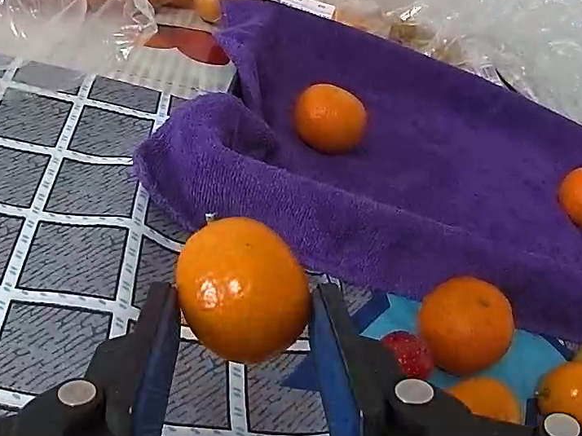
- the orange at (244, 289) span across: 0.03 meters
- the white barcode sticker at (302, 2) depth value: 0.38 meters
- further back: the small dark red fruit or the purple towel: the purple towel
